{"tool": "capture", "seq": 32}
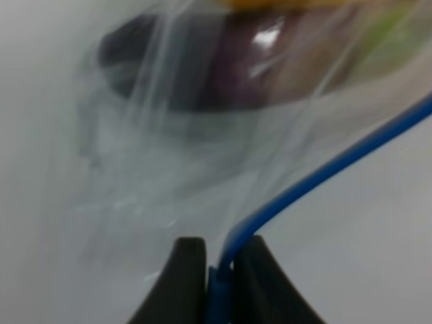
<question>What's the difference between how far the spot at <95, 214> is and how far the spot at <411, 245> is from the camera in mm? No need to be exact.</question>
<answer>45 mm, approximately.</answer>
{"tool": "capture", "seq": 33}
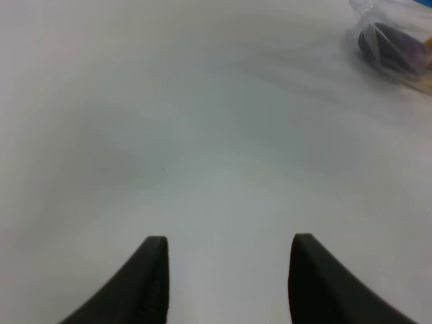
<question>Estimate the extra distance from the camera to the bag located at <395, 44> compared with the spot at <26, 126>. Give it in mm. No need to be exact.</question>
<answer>My estimate is 71 mm.</answer>
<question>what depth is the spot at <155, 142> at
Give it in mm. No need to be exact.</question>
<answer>It's 421 mm away.</answer>
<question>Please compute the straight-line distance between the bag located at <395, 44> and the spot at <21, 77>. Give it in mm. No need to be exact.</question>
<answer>Just about 443 mm.</answer>
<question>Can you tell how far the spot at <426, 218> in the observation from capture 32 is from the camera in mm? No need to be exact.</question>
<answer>I'd say 197 mm.</answer>
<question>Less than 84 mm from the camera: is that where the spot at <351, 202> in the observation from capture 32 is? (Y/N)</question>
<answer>N</answer>
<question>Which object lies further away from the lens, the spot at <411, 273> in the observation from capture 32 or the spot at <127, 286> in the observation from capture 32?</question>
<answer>The spot at <127, 286> in the observation from capture 32 is further away.</answer>
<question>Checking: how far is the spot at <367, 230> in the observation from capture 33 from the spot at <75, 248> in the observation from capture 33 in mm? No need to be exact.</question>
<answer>About 252 mm apart.</answer>
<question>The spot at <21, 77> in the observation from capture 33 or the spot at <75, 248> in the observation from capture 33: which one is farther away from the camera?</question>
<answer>I'd go with the spot at <21, 77> in the observation from capture 33.</answer>
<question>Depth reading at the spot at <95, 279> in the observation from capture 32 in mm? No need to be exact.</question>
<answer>Its depth is about 238 mm.</answer>
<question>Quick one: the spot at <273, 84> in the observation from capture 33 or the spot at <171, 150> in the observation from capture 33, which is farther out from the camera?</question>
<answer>I'd go with the spot at <273, 84> in the observation from capture 33.</answer>
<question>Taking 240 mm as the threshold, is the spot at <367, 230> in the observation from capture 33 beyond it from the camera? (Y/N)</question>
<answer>Y</answer>
